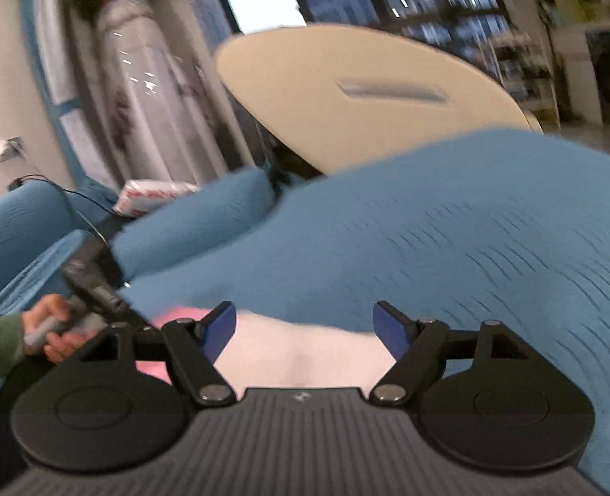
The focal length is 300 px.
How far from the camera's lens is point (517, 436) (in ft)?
0.126

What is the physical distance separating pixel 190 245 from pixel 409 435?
0.768 metres

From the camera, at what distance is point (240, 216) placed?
714mm

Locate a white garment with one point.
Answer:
(307, 356)

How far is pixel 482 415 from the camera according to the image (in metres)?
0.047

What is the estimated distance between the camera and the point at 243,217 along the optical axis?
2.342ft

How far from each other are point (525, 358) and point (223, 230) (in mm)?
712

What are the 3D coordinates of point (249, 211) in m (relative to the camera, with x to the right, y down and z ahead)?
(-0.136, -0.089, 0.718)

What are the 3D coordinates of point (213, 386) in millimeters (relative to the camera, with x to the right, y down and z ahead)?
(-21, 32, 62)

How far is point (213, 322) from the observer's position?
0.113 metres

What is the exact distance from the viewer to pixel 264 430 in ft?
0.159

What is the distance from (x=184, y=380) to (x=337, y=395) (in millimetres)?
38

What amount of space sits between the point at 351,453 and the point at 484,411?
0.030 metres

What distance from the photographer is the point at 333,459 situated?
42mm

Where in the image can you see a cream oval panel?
(363, 95)

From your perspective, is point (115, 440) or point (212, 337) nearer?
point (115, 440)

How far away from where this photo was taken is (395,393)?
60 mm

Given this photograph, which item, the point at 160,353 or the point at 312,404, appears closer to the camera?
the point at 312,404

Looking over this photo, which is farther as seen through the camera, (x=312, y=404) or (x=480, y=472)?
(x=312, y=404)
